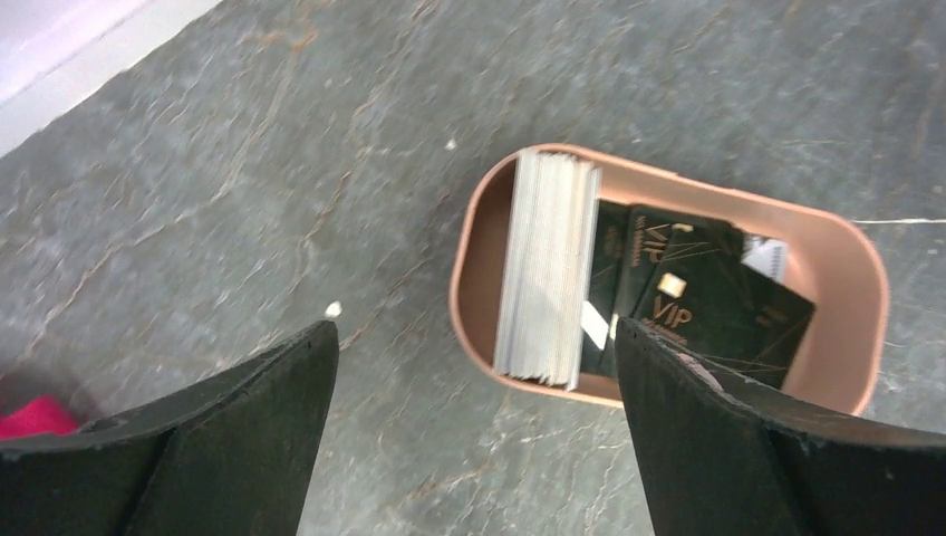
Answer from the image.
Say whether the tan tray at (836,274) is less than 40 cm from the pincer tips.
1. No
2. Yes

2.

